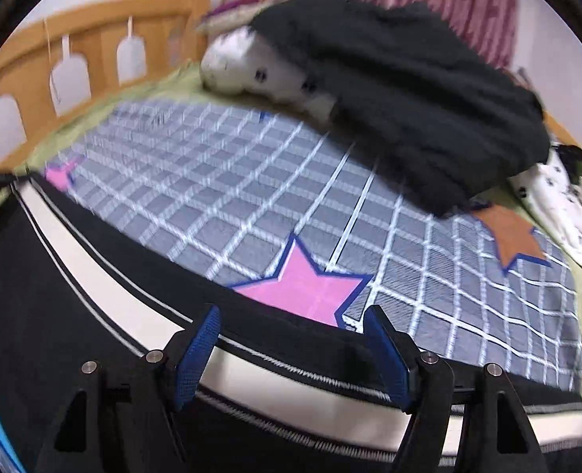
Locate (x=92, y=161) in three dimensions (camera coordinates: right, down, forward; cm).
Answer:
(-34.1, -13.3, 30.2)

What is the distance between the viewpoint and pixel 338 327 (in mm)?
155

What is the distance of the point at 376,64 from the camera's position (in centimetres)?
24.7

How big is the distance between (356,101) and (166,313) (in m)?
0.30

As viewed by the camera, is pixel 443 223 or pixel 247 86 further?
pixel 247 86

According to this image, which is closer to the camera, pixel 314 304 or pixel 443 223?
pixel 314 304

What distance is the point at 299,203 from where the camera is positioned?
25.5cm

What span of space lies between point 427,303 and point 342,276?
8.2 cm

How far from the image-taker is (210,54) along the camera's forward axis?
0.43 meters

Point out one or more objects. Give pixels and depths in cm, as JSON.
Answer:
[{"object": "pants", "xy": [89, 291], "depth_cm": 14.5}, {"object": "pink star", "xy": [307, 287], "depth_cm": 18.9}]

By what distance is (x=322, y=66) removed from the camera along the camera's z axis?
28.0 centimetres

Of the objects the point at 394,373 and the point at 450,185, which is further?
the point at 450,185

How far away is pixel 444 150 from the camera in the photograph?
0.23m

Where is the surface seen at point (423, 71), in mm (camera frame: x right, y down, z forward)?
(169, -214, 227)

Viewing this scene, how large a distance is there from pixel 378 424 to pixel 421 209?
241 mm

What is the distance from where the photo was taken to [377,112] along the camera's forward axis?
0.26 metres

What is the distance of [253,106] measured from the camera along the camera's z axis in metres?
0.45

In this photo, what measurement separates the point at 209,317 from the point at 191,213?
0.537 ft
